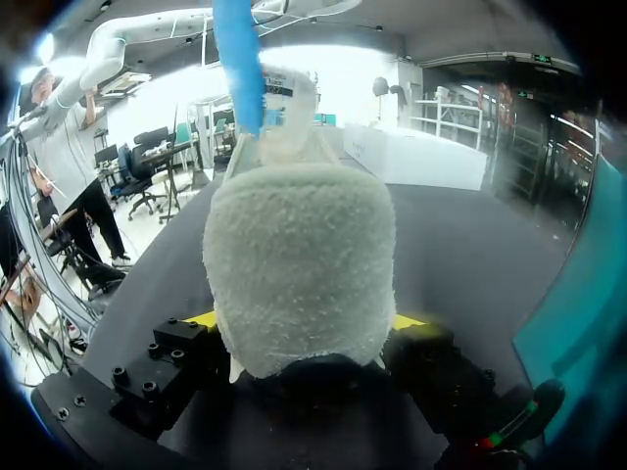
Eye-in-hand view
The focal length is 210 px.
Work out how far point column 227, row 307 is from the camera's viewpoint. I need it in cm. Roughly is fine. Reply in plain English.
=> I'd estimate 6 centimeters.
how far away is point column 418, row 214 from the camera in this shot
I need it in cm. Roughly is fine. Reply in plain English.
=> About 26 centimeters from the camera.
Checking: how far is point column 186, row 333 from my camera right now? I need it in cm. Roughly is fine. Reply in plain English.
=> Approximately 6 centimeters.
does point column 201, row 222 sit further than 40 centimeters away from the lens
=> No
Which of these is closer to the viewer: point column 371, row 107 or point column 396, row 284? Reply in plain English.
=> Looks like point column 396, row 284.
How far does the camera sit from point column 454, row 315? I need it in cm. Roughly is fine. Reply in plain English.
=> Somewhere near 12 centimeters.
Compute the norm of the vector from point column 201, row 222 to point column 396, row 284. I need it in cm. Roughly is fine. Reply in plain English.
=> It comes to 25 centimeters.
